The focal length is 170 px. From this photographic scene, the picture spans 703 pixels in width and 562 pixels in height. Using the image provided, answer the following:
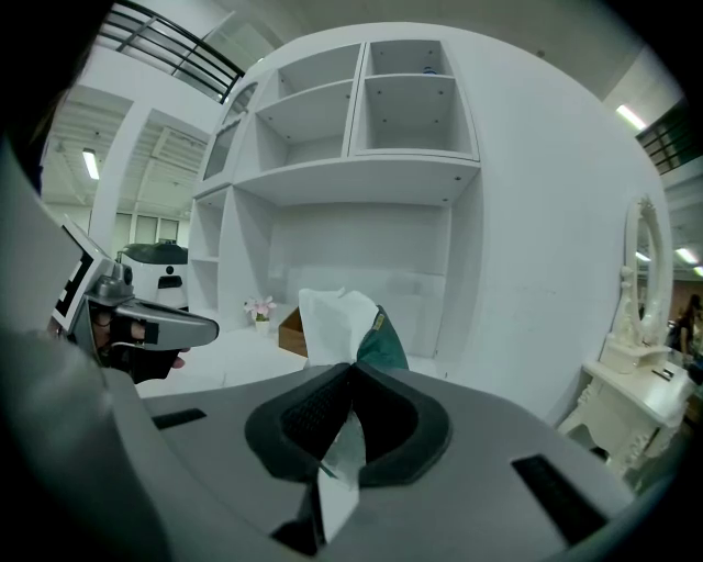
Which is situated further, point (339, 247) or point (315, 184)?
point (339, 247)

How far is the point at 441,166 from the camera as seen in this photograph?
0.284m

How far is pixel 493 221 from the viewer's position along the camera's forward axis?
24.8cm

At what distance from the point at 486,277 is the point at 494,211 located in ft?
0.424

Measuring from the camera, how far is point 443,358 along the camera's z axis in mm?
396

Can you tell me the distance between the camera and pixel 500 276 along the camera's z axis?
0.254m

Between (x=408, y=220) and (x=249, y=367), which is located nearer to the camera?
(x=249, y=367)

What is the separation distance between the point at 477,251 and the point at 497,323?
148mm

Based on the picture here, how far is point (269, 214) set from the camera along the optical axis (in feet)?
2.012

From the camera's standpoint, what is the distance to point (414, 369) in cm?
42.1

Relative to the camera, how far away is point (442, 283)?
50.5 cm

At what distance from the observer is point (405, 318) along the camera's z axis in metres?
0.513

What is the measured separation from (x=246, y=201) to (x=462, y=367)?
0.782m

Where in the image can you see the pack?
[381,345]

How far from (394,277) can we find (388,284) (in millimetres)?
34

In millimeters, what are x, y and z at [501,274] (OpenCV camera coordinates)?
(283, -9, 254)

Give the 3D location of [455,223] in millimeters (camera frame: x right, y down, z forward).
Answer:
(304, -168, 433)

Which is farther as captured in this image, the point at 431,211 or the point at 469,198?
the point at 431,211
